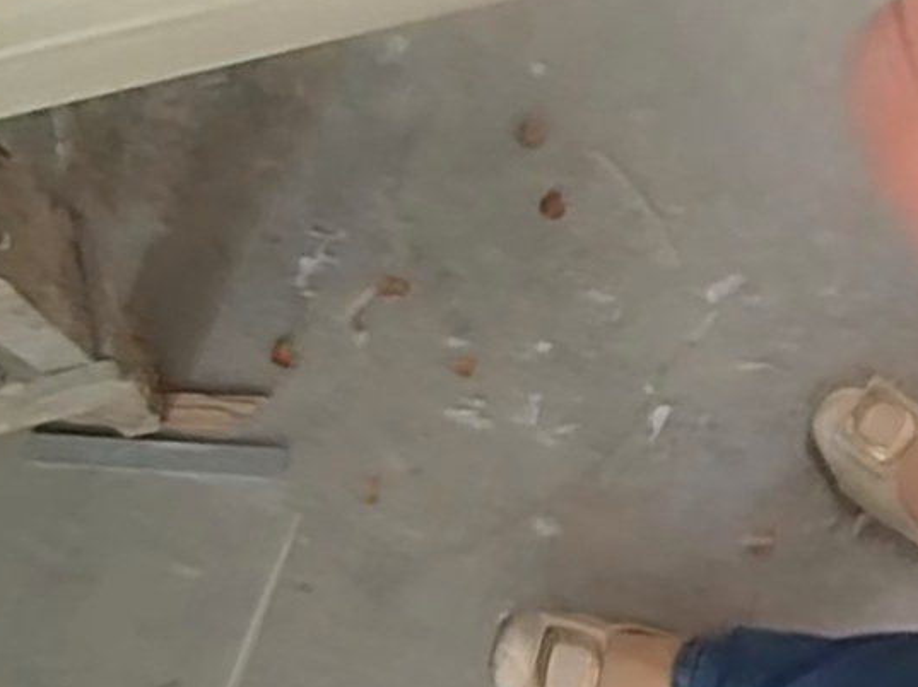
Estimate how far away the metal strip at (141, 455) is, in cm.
106.7
